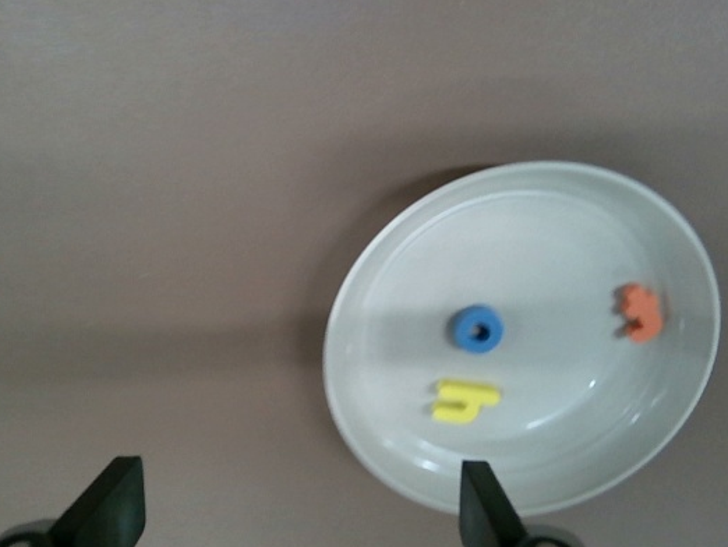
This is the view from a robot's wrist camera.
Q: The surface at (123, 10) is how far from the camera?
A: The surface at (123, 10) sits about 9.3 in away.
Q: What's the camera's distance to the surface at (486, 452)?
A: Its depth is about 12.4 in.
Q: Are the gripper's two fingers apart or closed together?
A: Open, spread apart
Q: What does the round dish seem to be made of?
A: Glossy plastic or ceramic
Q: What's the camera depth reading for the beige plate @ (381, 289)?
A: Depth: 10.9 in.
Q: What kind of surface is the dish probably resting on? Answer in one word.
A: Tabletop
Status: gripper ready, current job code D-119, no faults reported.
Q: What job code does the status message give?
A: The status message gives the job code D-119.
